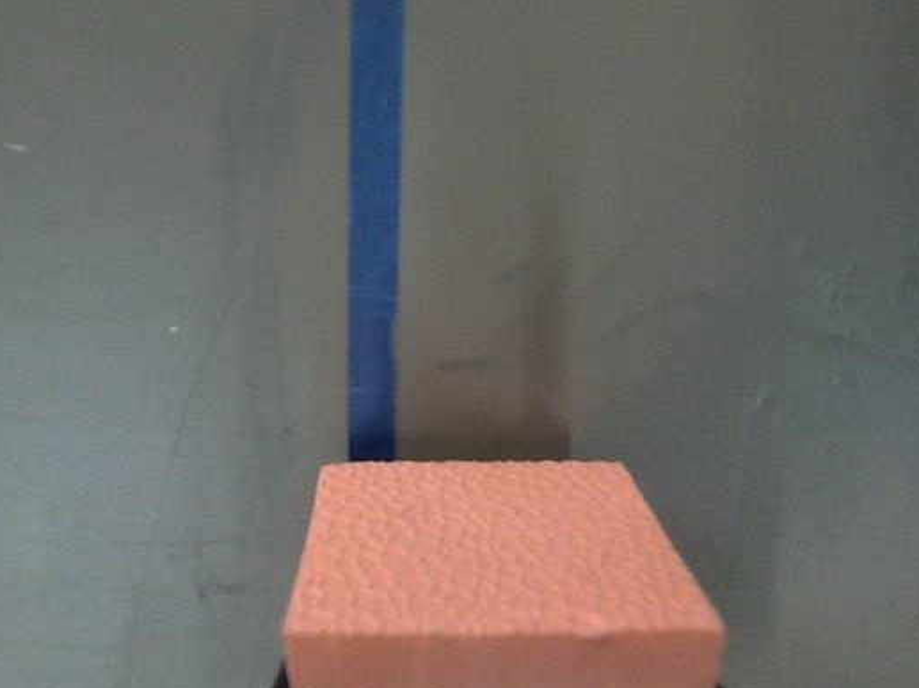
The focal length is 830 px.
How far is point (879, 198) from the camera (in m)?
0.160
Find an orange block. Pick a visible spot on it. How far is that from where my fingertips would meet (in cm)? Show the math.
Where the fingertips would meet: pixel (481, 655), depth ≈ 16.0 cm
Orange block: pixel (500, 621), depth ≈ 10.8 cm
Forward = object depth − fingertip depth = 10.8 − 16.0 = -5.2 cm
Right of the fingertips ≈ -0.1 cm
Down from the fingertips ≈ -2.3 cm
Distance = √(forward² + right² + down²) = √((-5.2)² + (-0.1)² + (-2.3)²) = 5.7 cm
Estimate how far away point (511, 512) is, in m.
0.133
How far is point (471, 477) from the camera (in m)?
0.143
